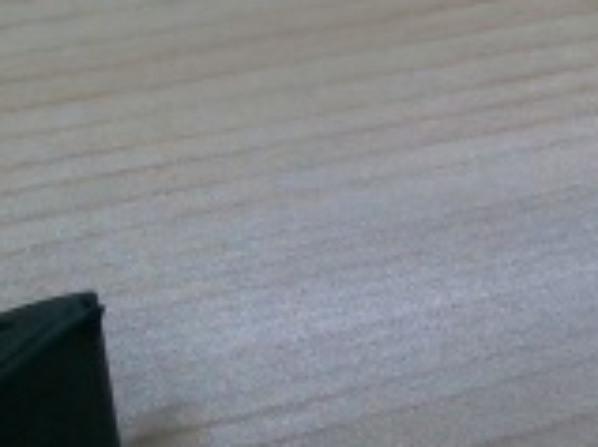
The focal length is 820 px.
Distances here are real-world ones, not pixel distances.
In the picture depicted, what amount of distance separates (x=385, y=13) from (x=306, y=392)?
0.06m

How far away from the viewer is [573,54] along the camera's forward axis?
12.1 centimetres

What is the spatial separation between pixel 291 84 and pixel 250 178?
0.02 metres

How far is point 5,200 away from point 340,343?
2.05 inches

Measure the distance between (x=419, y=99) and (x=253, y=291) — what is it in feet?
0.12

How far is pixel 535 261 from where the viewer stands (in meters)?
0.10

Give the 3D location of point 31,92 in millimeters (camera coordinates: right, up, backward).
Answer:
(-39, 19, -131)

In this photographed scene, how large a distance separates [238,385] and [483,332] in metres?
0.03

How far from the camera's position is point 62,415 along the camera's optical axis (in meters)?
0.08

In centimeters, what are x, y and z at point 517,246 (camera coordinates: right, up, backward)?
(2.9, -0.3, -10.7)

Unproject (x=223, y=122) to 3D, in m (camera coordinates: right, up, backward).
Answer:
(-0.010, 0.015, -0.123)

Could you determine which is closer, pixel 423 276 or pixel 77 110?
pixel 423 276

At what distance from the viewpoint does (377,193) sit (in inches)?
4.48

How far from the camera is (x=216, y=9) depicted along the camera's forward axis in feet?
0.44

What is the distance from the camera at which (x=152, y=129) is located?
0.408 ft

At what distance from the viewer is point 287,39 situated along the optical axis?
0.13m

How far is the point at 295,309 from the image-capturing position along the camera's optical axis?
10.7 centimetres

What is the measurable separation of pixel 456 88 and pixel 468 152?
0.038ft

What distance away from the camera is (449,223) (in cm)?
11.0

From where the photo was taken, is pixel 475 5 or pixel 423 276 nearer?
pixel 423 276
